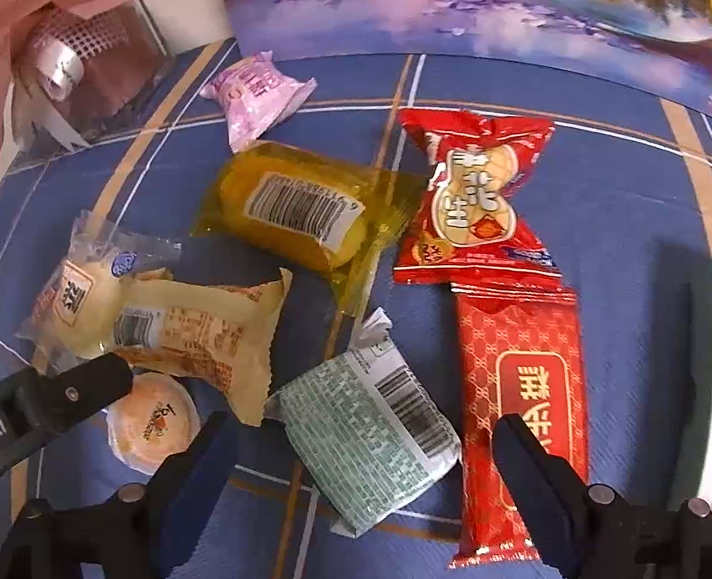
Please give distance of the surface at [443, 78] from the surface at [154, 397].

26.5 cm.

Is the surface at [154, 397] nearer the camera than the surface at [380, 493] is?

No.

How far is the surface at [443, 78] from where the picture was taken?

23.3 cm.

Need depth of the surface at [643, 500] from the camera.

10.8 cm.

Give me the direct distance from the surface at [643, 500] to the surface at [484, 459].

8.5 cm.

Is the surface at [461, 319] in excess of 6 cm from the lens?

Yes.

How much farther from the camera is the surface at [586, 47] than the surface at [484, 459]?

7.7 cm.

